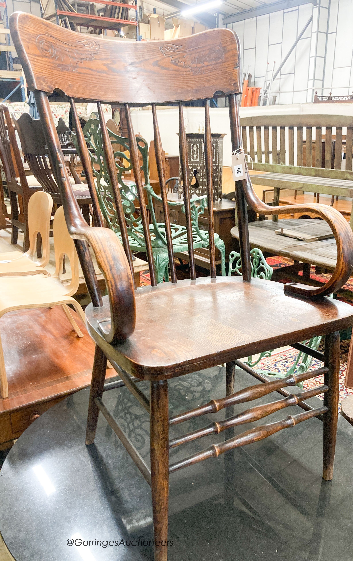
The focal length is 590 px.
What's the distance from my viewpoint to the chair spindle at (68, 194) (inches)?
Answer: That's 50.0 inches.
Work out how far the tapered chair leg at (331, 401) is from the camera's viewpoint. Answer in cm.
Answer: Close to 127.5 centimetres.
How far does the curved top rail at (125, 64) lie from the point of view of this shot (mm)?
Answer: I'd estimate 1458 millimetres.
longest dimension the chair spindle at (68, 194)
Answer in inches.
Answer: Around 19.5 inches long.
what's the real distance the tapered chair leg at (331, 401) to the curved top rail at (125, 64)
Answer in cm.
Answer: They're about 94.0 centimetres apart.
